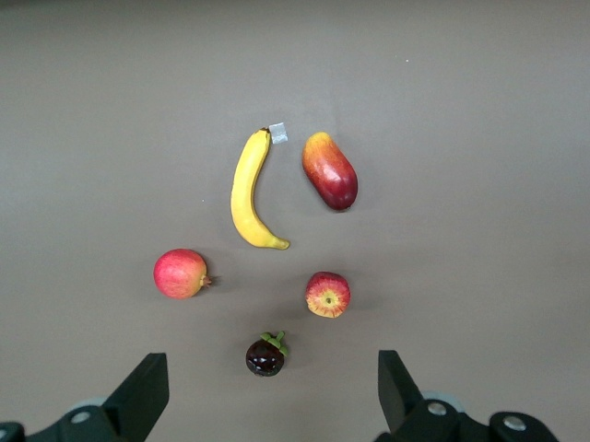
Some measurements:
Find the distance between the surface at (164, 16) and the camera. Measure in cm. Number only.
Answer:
54.9
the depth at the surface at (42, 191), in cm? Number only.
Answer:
58.2
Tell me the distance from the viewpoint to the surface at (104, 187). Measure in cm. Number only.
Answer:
57.9
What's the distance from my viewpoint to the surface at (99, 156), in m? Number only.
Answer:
0.574
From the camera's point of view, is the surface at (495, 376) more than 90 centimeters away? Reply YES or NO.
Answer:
NO.
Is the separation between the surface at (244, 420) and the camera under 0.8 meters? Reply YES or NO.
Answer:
YES.
